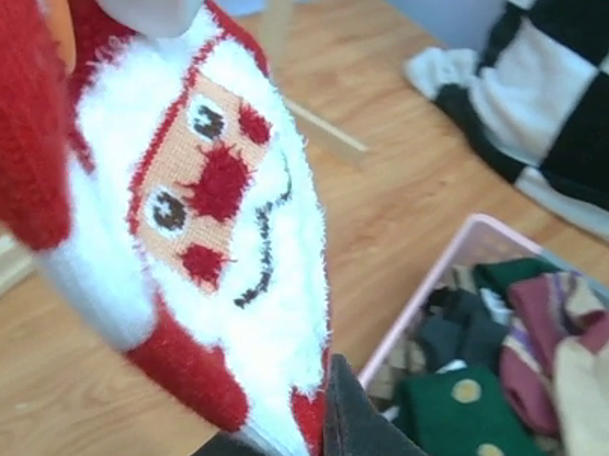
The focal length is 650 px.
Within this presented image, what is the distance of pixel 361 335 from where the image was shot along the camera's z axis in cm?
53.5

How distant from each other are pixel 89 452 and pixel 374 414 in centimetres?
35.7

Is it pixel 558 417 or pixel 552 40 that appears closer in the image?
pixel 558 417

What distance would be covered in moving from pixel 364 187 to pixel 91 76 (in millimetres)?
605

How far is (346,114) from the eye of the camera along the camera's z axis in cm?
75.4

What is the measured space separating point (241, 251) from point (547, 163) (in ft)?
2.30

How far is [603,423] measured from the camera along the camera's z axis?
0.42 meters

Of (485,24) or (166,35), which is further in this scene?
(485,24)

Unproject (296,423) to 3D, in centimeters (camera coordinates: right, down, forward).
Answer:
(-0.1, 2.6, 8.3)

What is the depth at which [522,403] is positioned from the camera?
16.55 inches

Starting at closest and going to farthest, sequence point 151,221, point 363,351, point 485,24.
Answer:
point 151,221 → point 363,351 → point 485,24

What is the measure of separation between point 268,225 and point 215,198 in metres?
0.01

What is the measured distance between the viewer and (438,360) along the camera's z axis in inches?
17.01

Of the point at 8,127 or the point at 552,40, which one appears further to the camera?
the point at 552,40

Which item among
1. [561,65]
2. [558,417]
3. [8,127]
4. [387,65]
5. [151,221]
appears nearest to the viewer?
[8,127]

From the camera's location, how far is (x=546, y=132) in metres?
0.71

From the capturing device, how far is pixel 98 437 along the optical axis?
0.41 m

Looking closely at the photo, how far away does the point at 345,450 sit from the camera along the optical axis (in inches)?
3.32

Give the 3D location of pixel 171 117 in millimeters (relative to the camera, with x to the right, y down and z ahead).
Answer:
(-16, -14, 83)

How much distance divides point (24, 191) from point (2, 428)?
16.12 inches

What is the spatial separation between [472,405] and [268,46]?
414 millimetres

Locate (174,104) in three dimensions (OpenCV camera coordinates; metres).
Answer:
(-0.016, -0.015, 0.084)

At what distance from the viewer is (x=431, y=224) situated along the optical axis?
663 millimetres
